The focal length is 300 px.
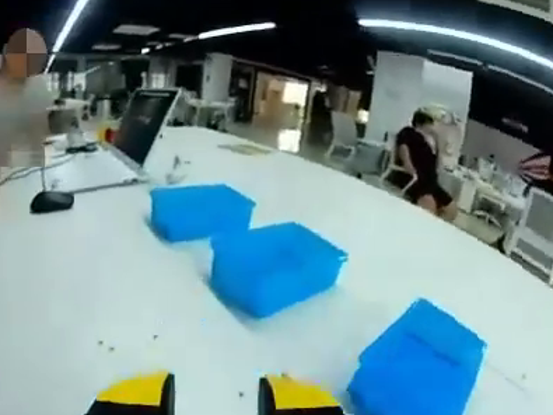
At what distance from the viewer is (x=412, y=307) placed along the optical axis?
1.086 feet

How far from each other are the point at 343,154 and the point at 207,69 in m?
2.88

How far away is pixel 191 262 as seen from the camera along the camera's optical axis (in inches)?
16.09

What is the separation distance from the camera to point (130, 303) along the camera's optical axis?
0.989 ft

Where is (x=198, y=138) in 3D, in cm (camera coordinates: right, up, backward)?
(-36.8, 34.1, -137.7)

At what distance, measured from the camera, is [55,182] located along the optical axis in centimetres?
56.5

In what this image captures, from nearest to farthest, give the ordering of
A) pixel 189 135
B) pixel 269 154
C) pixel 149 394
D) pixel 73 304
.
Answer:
1. pixel 149 394
2. pixel 73 304
3. pixel 269 154
4. pixel 189 135

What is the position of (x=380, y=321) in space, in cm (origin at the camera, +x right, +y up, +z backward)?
(15.1, -15.2, -37.5)

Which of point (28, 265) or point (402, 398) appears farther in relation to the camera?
point (28, 265)

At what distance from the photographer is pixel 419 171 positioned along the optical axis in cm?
255.7

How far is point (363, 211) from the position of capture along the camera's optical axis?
82.0 cm

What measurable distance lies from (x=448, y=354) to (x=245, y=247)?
12.48 inches

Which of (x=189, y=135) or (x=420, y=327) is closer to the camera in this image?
(x=420, y=327)

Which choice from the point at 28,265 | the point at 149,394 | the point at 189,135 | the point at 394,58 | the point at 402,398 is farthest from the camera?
the point at 394,58

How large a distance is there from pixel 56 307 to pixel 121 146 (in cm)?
65.1

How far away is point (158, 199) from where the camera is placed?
19.18 inches

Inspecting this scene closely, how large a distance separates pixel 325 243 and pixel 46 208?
0.51m

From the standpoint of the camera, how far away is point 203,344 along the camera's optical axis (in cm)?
27.6

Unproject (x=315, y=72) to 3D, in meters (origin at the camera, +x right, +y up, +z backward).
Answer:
(0.721, 2.198, -4.492)

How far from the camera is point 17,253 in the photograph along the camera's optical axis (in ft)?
1.03

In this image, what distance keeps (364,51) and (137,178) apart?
4.60 metres

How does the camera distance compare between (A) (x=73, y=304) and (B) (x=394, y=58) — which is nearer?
(A) (x=73, y=304)

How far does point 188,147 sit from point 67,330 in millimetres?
990
